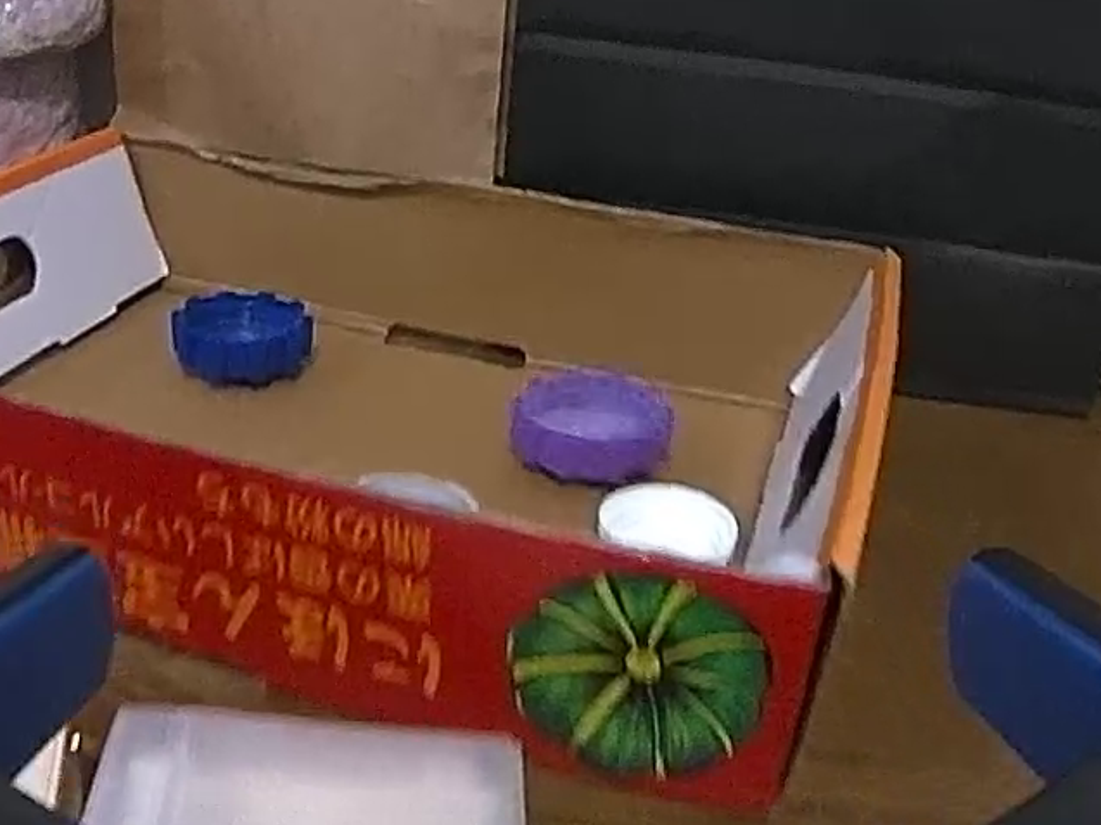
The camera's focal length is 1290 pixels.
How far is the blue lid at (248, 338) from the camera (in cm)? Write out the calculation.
True span ~ 5.4 cm
Edge pixels: (171, 338), (311, 338)
Span in pixels = 311 - 171 = 140 px
Depth = focal length * true span / span in pixels = 1290 * 5.4 / 140 = 49.8 cm
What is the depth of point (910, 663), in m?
0.35
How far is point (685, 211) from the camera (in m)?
0.51
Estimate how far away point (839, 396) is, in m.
0.40
